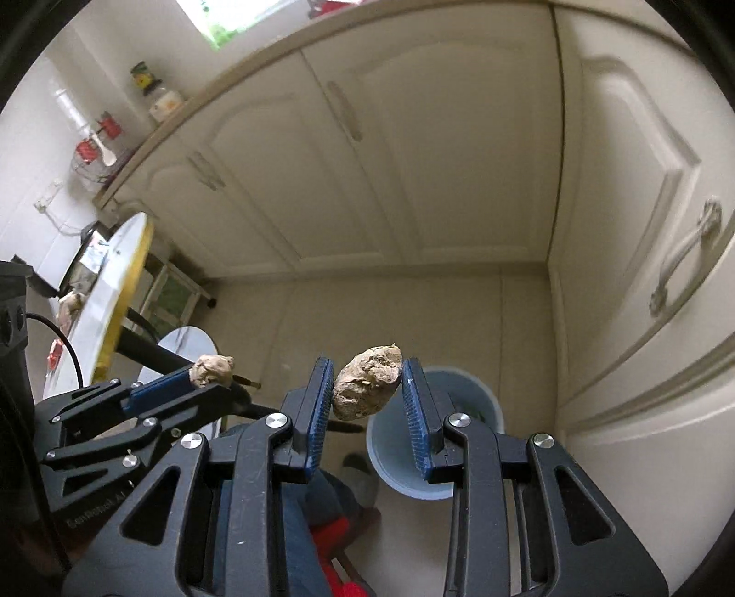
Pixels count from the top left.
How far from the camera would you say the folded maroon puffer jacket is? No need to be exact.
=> No folded maroon puffer jacket visible
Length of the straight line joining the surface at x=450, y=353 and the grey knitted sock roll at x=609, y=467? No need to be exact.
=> Not visible
